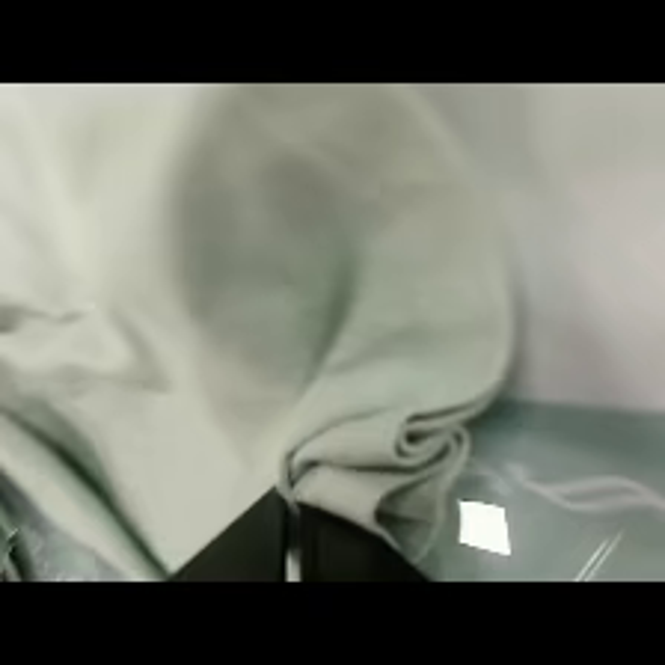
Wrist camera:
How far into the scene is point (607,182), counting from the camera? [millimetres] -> About 112 mm.
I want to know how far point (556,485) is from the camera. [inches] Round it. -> About 6 in.
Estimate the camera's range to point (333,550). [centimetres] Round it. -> About 15 cm.
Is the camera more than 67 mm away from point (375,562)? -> Yes.
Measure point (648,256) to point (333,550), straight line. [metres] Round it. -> About 0.08 m.
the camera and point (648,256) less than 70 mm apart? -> No.
